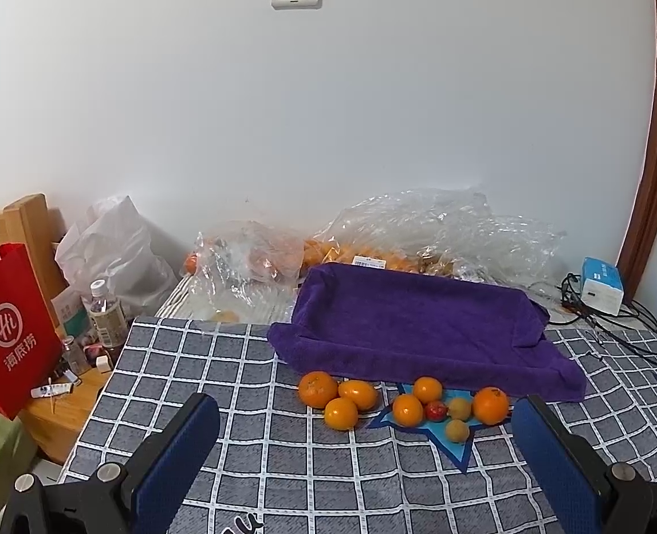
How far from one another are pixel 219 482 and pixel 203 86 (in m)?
0.641

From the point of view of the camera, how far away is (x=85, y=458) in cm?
25.6

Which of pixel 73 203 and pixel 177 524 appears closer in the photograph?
pixel 177 524

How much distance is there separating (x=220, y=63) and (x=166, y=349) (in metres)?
0.508

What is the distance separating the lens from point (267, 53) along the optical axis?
554 mm

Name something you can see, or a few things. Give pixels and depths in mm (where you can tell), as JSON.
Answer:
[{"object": "small red fruit", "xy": [436, 409], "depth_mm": 334}, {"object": "plastic bottle", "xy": [106, 317], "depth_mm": 502}, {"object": "red paper bag", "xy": [0, 334]}]

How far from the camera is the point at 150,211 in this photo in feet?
2.306

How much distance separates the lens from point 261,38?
54.0cm

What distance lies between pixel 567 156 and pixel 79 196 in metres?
1.101

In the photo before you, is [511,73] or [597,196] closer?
[511,73]

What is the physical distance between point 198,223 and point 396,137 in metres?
0.432

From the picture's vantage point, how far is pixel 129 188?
2.236 feet

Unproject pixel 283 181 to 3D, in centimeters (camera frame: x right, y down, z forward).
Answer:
(-8.7, -16.4, 65.9)

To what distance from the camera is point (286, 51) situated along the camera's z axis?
551 mm

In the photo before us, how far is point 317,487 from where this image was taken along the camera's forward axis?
26.6 centimetres

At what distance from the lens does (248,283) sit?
520mm

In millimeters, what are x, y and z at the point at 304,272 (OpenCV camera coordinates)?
(-38, 8, 559)
